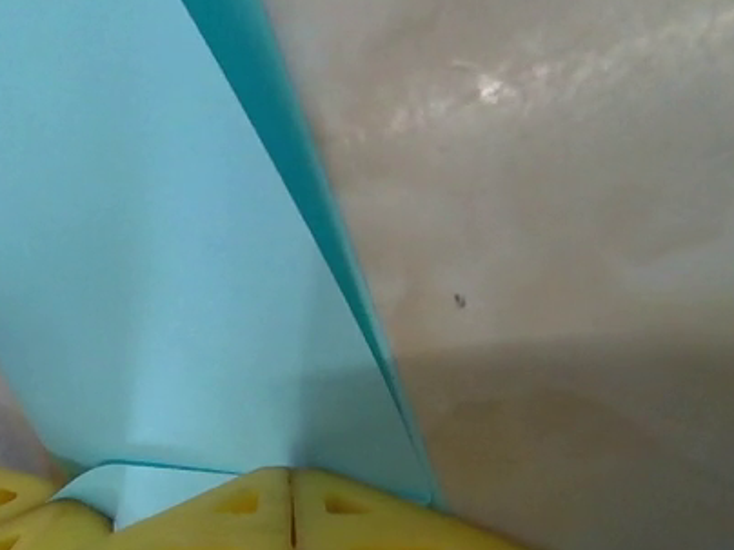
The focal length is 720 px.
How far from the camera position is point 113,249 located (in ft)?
0.332

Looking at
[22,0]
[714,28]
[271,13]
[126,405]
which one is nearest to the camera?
[714,28]

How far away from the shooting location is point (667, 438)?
0.198 ft

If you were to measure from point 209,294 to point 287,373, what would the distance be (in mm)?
15

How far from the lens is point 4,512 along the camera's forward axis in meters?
0.129

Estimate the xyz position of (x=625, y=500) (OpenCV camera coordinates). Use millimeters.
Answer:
(22, 19, 65)

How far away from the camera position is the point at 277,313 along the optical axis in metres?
0.084

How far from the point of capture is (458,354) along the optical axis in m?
0.070

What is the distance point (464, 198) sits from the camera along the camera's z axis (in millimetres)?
63

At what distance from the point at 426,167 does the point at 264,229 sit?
0.077 feet

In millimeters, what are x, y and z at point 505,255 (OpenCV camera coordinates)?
(12, -2, 63)

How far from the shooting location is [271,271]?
82mm

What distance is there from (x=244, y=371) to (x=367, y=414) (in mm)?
20

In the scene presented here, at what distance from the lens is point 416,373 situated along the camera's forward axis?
7.4cm

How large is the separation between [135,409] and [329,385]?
47 millimetres

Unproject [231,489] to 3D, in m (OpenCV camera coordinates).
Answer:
(-0.016, 0.025, 0.083)

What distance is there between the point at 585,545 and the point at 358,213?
0.037m

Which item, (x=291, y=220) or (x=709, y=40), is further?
(x=291, y=220)

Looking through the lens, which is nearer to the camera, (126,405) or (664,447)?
(664,447)

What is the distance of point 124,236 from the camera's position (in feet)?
0.322

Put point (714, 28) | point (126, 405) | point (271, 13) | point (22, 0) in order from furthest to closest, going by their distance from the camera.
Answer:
point (126, 405) > point (22, 0) > point (271, 13) > point (714, 28)

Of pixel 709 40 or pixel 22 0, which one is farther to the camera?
pixel 22 0
